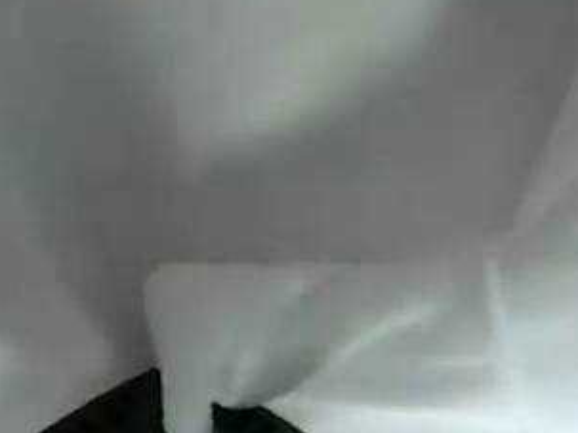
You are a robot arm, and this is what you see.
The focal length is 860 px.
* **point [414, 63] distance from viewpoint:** 9.0 cm
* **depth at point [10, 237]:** 10.5 cm
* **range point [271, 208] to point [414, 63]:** 2.3 cm
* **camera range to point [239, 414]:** 11.9 cm
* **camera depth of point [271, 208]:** 10.0 cm
